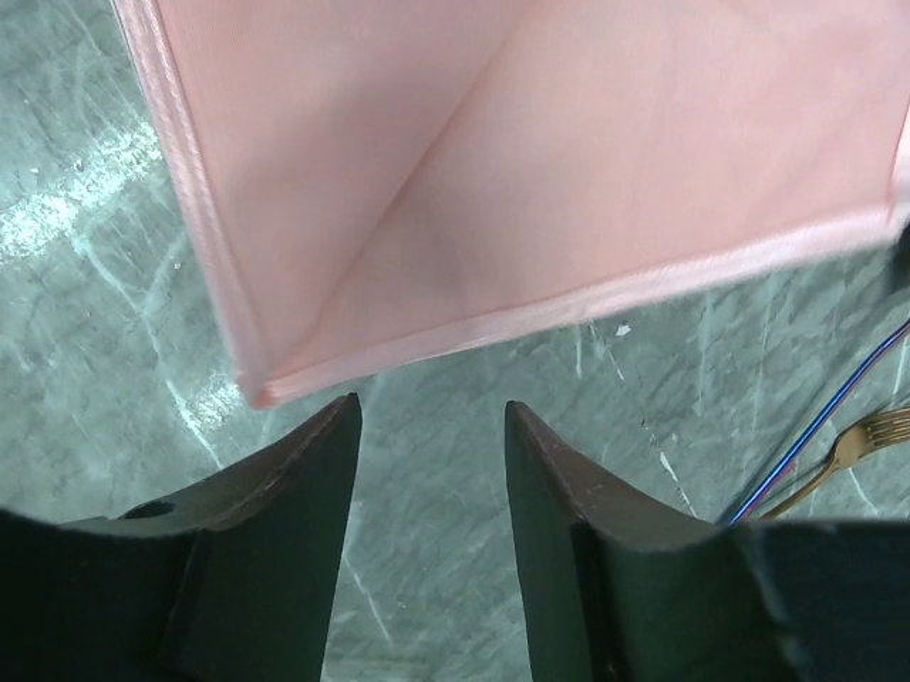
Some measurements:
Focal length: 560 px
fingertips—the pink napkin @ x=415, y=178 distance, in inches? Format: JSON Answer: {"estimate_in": 2.6}
